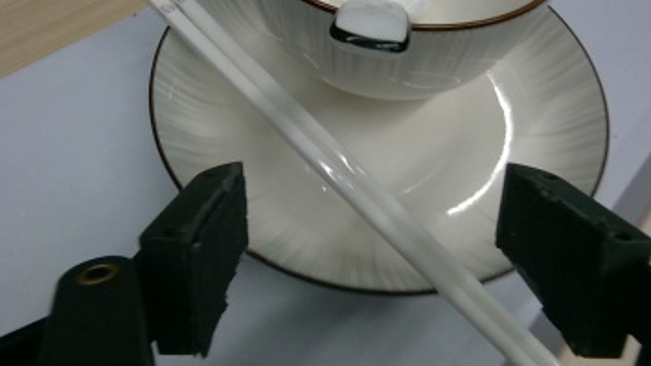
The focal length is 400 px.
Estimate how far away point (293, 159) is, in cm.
16.9
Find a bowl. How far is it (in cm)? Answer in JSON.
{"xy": [399, 17], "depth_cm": 9.3}
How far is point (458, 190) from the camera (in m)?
0.17
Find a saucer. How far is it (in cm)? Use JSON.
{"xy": [436, 144], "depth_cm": 18.0}
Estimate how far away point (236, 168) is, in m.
0.09
